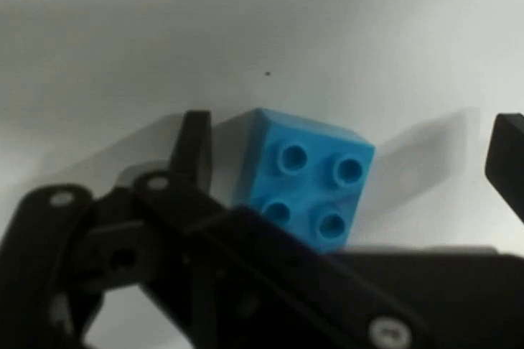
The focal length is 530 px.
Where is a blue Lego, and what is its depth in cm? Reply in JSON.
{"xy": [309, 156], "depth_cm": 14.4}
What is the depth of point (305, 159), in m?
0.14
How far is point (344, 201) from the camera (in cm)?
15.1
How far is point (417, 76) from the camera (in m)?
0.17
